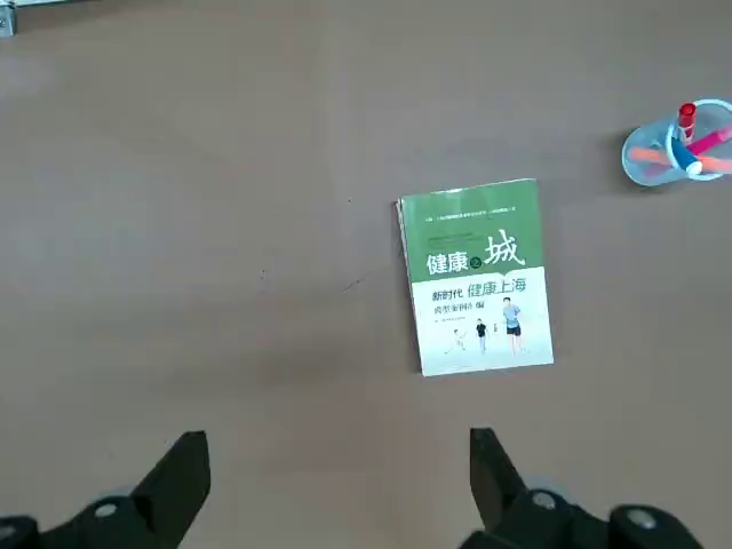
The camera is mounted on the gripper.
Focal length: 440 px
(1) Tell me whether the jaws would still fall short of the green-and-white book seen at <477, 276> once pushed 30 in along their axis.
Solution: No.
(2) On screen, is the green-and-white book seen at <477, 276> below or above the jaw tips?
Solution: Above.
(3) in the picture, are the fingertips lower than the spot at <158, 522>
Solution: No.
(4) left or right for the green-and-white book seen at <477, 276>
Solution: right
